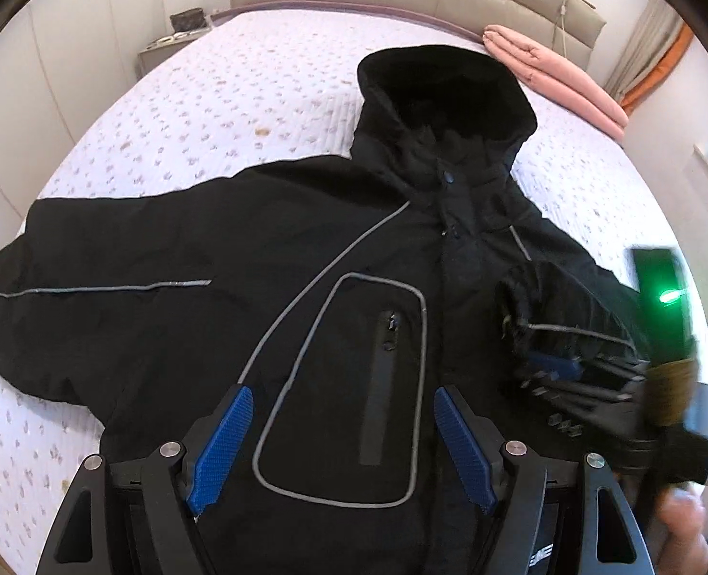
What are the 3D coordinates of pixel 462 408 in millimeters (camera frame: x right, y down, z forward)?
(37, 40, 90)

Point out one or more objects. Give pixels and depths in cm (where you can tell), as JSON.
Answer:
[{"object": "bed", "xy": [198, 91], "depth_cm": 39.8}, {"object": "nightstand", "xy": [174, 43]}, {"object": "large black hooded jacket", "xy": [304, 250], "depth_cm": 22.5}]

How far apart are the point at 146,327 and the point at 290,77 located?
1.629 ft

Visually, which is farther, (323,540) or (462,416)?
(323,540)

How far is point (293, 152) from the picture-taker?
328 millimetres

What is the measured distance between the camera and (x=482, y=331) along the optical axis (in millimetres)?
218

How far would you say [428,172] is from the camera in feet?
0.966

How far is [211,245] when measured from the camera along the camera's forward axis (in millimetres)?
207

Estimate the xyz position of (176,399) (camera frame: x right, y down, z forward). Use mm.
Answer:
(-113, 70, 155)

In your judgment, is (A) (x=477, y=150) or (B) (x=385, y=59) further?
(A) (x=477, y=150)

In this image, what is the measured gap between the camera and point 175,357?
16.8 cm

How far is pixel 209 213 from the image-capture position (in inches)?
8.48

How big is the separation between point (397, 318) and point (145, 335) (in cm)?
18.5

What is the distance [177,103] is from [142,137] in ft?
0.343

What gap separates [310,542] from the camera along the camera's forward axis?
0.123 metres

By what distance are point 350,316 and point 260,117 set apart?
0.332 metres

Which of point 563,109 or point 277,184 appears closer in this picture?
point 277,184

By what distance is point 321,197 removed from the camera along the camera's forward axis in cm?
25.1
